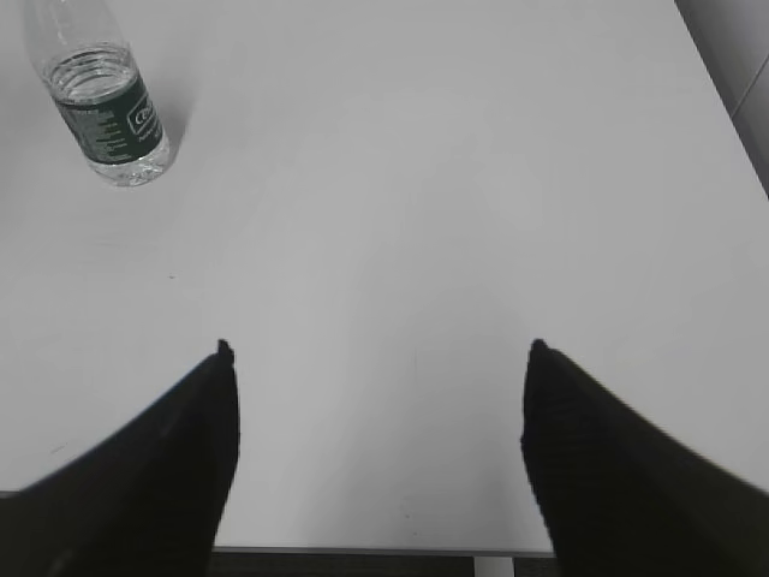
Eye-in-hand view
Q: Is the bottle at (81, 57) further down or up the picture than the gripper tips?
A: up
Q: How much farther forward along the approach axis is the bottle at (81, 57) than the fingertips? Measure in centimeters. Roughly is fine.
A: 30 centimeters
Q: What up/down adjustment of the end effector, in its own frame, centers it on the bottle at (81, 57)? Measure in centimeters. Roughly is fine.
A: 4 centimeters up
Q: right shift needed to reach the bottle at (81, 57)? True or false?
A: false
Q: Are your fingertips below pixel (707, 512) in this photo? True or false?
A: false
